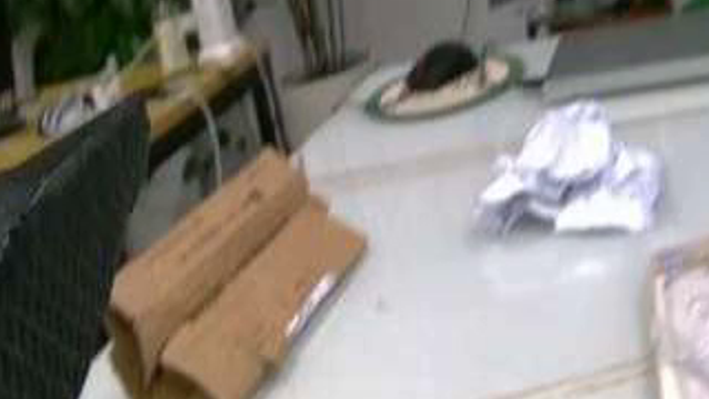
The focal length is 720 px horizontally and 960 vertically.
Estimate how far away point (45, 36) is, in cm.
270.5
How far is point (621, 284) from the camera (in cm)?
47.2
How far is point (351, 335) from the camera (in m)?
0.50
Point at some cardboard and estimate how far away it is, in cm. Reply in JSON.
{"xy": [211, 315], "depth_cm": 48.8}
